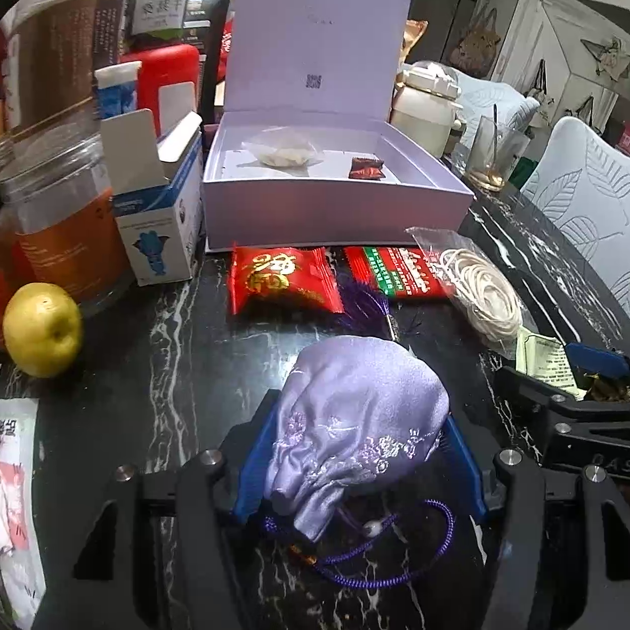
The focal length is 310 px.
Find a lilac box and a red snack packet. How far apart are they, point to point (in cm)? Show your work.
Lilac box: at (314, 54), depth ≈ 27.6 cm
Red snack packet: at (295, 277), depth ≈ 17.1 cm
Gap across the image ≈ 30.1 cm
Depth gap = 27.6 - 17.1 = 10.5 cm
Distance = √(gap across the image² + depth gap²) = √(30.1² + 10.5²) = 31.9 cm
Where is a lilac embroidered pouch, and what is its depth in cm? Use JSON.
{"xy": [362, 410], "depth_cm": 9.1}
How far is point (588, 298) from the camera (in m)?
0.29
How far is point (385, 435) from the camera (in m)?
0.09
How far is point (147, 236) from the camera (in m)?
0.15
